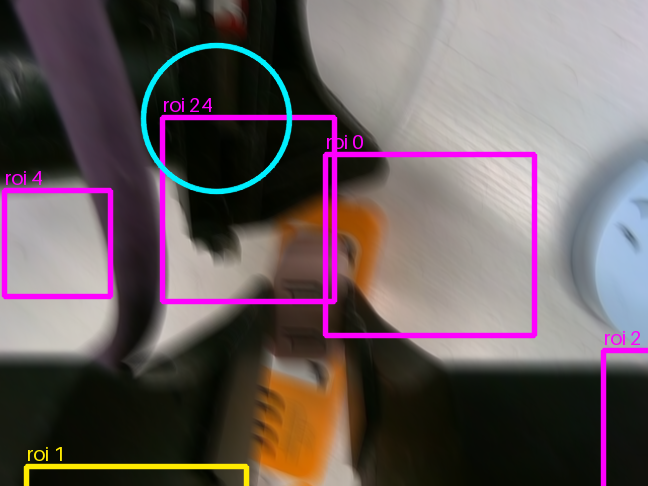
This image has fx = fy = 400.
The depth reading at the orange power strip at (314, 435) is 0.213m.
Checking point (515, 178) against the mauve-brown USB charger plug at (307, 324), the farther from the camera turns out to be point (515, 178).
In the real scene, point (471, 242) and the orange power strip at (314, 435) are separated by 0.133m, point to point.
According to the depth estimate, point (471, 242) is 0.206m from the camera.
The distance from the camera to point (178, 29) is 0.089m.
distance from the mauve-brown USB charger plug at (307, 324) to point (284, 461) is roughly 0.123m
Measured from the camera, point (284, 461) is 0.220m away.
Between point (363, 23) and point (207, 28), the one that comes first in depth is point (207, 28).
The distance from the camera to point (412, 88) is 0.200m.
